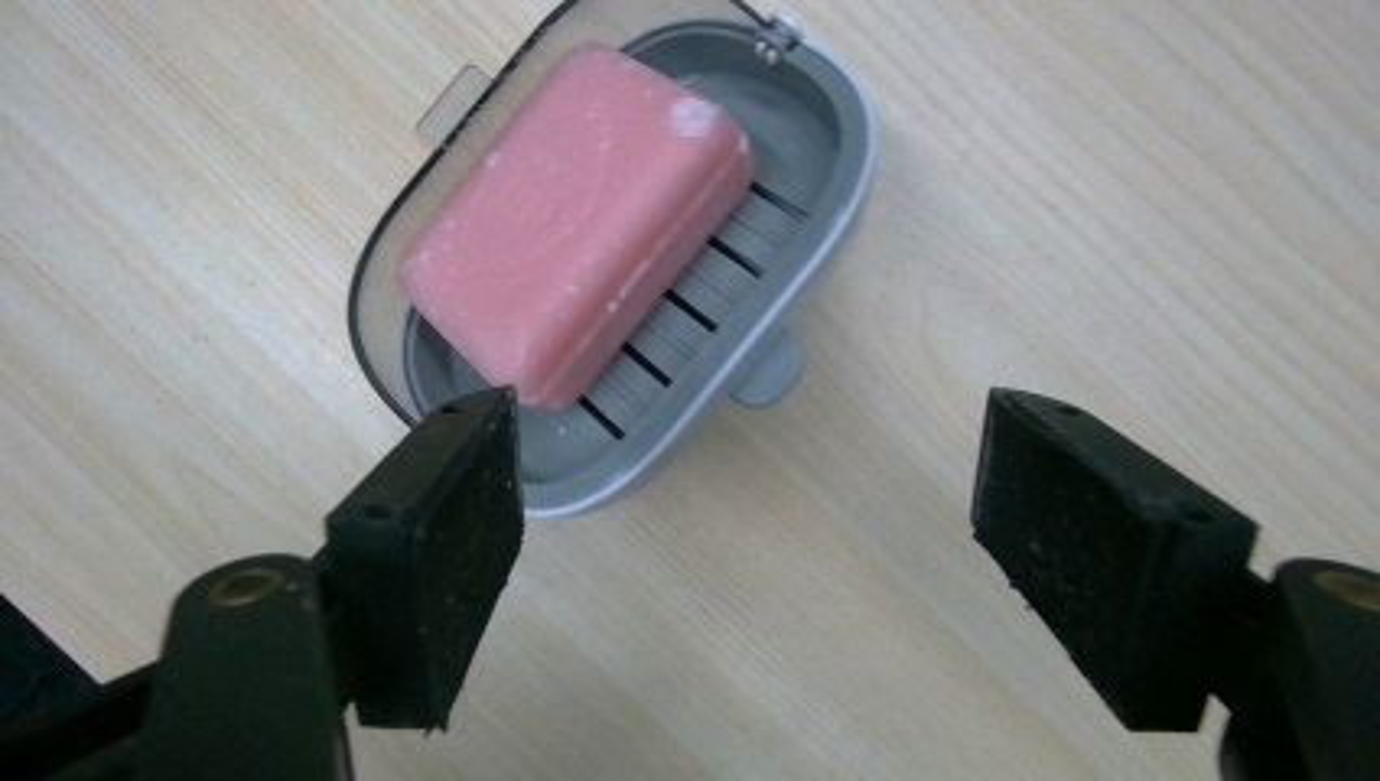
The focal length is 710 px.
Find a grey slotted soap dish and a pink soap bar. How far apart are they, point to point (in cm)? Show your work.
Grey slotted soap dish: pixel (711, 349), depth ≈ 16.7 cm
Pink soap bar: pixel (597, 196), depth ≈ 15.5 cm
Offset in the image plane ≈ 4.1 cm
Depth offset = 16.7 - 15.5 = 1.2 cm
Straight-line distance = √(offset in the image plane² + depth offset²) = √(4.1² + 1.2²) = 4.3 cm
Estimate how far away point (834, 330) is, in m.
0.211
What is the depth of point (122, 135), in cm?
21.3
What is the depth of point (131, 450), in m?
0.214
